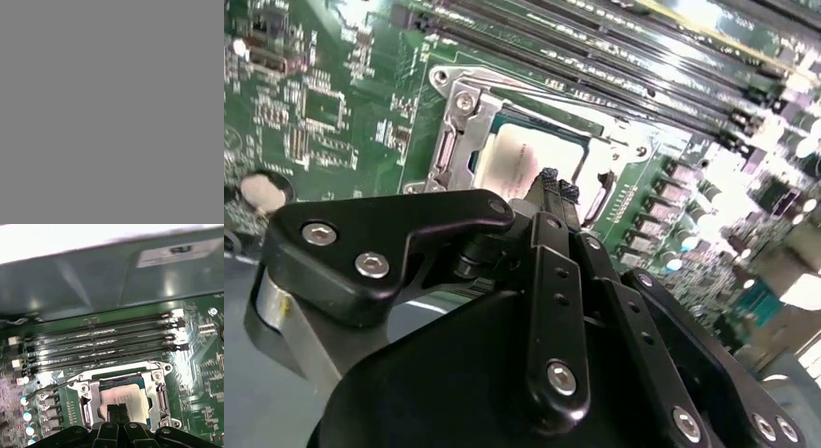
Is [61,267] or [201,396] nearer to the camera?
[61,267]

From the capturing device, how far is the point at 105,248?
0.061 m

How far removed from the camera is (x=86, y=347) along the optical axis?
0.593ft

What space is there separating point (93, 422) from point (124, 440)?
7.3 cm

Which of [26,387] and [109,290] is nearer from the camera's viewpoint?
[109,290]

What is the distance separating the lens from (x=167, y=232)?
2.28 inches

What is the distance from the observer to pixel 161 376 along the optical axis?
17.8cm

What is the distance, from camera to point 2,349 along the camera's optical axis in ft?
0.592

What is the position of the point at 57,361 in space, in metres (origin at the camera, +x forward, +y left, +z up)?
(0.181, 0.052, -0.024)

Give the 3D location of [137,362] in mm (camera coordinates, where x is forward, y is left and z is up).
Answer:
(182, -24, -25)

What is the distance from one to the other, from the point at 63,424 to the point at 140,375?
3.55 inches

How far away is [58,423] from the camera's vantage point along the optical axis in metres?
0.174

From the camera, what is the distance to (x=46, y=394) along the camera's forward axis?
17.6 cm

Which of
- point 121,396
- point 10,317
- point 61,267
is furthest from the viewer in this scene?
point 121,396

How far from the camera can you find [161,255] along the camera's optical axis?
0.073m

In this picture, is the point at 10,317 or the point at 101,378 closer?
the point at 10,317

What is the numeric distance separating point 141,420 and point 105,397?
0.040 m

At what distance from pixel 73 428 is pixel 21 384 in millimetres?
101

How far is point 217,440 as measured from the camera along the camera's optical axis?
7.24 inches

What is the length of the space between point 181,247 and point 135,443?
0.281 ft

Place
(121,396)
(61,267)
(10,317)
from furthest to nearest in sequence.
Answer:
1. (121,396)
2. (10,317)
3. (61,267)

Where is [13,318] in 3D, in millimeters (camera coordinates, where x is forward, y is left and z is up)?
(155, 83, 14)

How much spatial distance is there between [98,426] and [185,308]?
135 millimetres
